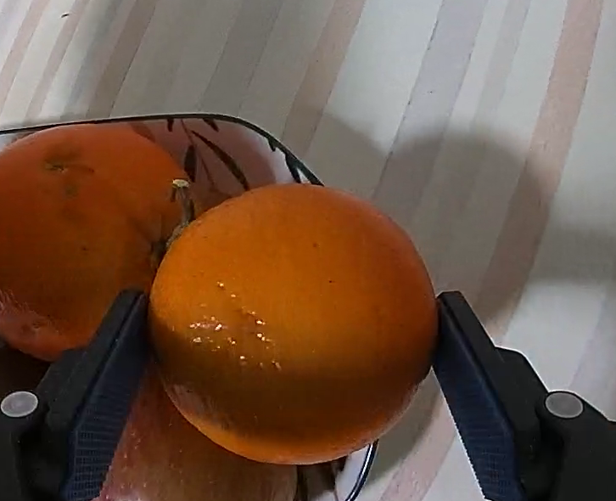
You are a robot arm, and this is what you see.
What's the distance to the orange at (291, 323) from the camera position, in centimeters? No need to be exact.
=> About 10 centimeters from the camera.
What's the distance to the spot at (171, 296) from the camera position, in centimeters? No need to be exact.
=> About 10 centimeters from the camera.
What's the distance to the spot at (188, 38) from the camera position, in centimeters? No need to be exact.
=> About 20 centimeters from the camera.
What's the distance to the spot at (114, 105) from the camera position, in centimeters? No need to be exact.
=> About 21 centimeters from the camera.
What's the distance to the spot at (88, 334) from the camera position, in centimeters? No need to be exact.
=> About 13 centimeters from the camera.
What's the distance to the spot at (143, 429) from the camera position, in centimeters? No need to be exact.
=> About 13 centimeters from the camera.
